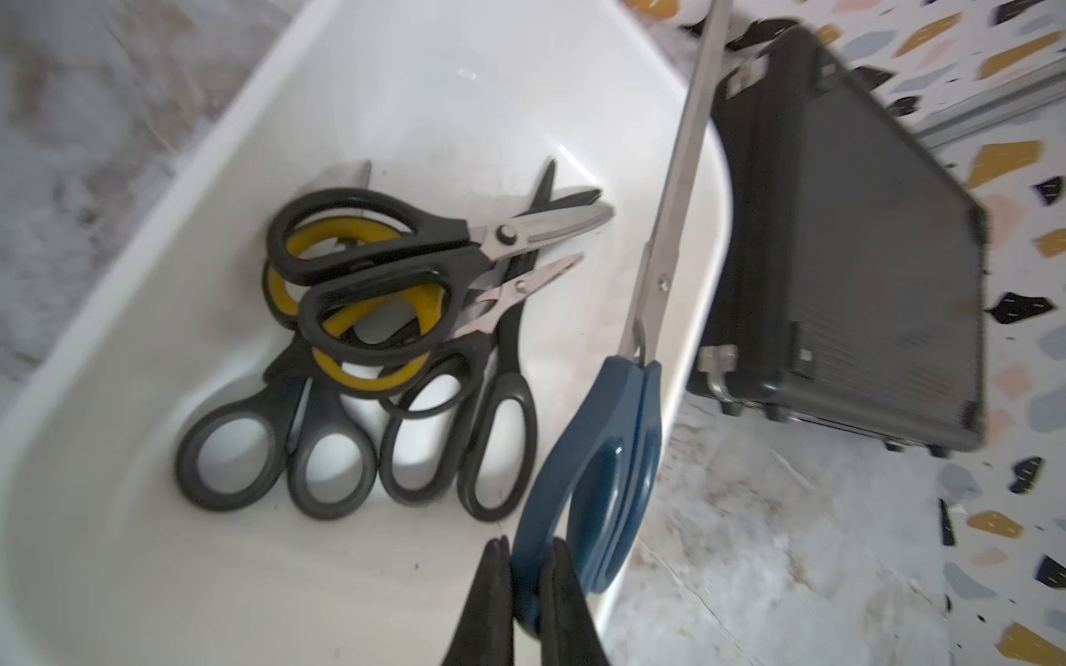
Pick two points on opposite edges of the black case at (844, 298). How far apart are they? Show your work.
Actual size ≈ 18.4 cm
Edge pixels: (834, 426), (863, 87)
Size in pixels = sqrt((863 - 834)^2 + (426 - 87)^2) = 340 px
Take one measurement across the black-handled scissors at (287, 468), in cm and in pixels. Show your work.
Actual size ≈ 5.4 cm
Edge pixels: (231, 402), (331, 519)
Size in pixels = sqrt((331 - 231)^2 + (519 - 402)^2) = 154 px
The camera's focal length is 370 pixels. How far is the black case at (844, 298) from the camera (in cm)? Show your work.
Distance from the camera = focal length * actual size / size in pixels = 370 * 18.4 / 340 = 20.0 cm
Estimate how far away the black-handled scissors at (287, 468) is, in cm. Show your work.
Distance from the camera = focal length * actual size / size in pixels = 370 * 5.4 / 154 = 13.0 cm
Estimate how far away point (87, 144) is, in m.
0.12
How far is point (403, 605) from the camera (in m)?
0.16
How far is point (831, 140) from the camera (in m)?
0.20
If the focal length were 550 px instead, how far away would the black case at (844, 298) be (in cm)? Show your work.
Distance from the camera = focal length * actual size / size in pixels = 550 * 18.4 / 340 = 29.8 cm
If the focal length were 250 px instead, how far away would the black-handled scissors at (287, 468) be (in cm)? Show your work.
Distance from the camera = focal length * actual size / size in pixels = 250 * 5.4 / 154 = 8.8 cm
